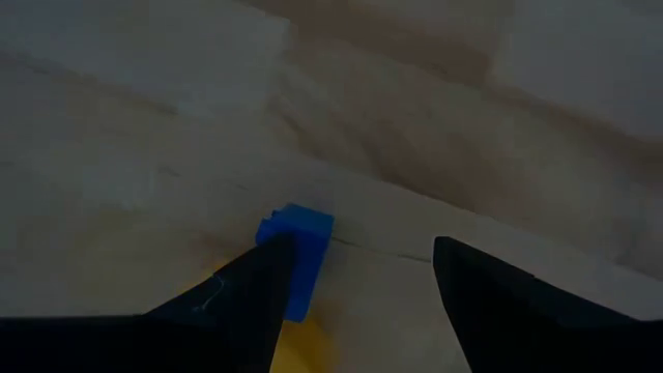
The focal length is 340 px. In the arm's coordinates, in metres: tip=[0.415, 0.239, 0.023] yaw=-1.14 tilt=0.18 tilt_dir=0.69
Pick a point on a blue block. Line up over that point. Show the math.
Blue block: at (301, 240)
Where the gripper would land: (364, 222)
Error right in the image ≈ -0.022 m
Error up in the image ≈ 0.001 m
Image right, in the arm's axes = (cos(yaw), sin(yaw)) = (cos(-1.14), sin(-1.14)) = (0.418, -0.909)
Image up, in the arm's axes = (-sin(yaw), cos(yaw)) = (0.909, 0.418)
Move = error right × image right + error up × image up = -0.022 × (0.418, -0.909) + 0.001 × (0.909, 0.418) = (-0.008, 0.020) m
Goal = tip + move = (0.415, 0.239) + (-0.008, 0.020) = (0.407, 0.259) m
Distance to move = √((-0.008)² + 0.020²) = 0.022 m
Lined up to begin with (within 0.02 m)? 0.022 ≥ 0.02, so no
